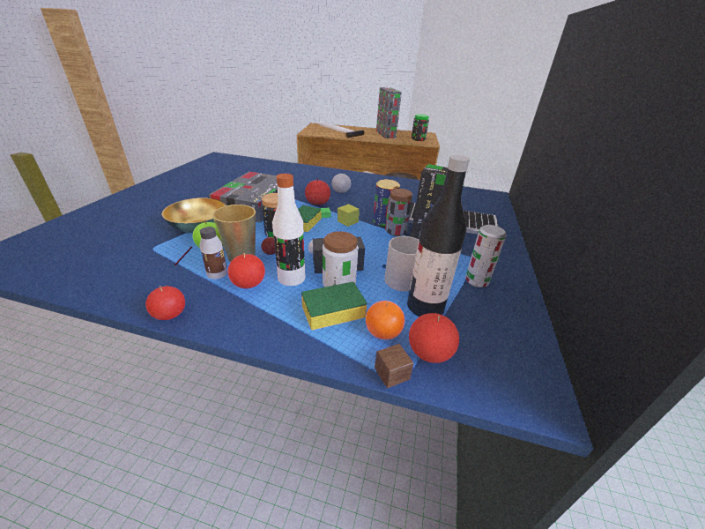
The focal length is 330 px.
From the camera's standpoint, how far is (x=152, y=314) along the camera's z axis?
57.8 cm

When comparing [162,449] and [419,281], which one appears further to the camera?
[162,449]

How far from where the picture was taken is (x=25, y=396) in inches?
54.06

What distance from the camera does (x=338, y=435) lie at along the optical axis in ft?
4.262

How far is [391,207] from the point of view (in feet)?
2.841

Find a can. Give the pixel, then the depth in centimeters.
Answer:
(485, 256), 68.3 centimeters

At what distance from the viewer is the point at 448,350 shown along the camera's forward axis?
0.513m

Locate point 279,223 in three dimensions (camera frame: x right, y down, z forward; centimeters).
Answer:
(-13.9, -7.8, 62.6)

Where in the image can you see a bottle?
(212, 253)

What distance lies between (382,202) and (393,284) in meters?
0.299

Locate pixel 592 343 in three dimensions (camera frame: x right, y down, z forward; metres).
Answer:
(0.373, 0.123, 0.508)

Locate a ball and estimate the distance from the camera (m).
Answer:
(341, 183), 1.107 m

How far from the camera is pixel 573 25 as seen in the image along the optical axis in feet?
2.914

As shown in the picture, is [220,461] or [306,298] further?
[220,461]

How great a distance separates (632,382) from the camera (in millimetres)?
407

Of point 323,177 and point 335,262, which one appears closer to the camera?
point 335,262

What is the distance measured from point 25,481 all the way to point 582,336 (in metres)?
1.722

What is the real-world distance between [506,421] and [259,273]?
50.0 centimetres

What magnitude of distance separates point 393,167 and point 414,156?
5.57 inches

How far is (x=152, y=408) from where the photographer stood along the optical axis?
4.446ft
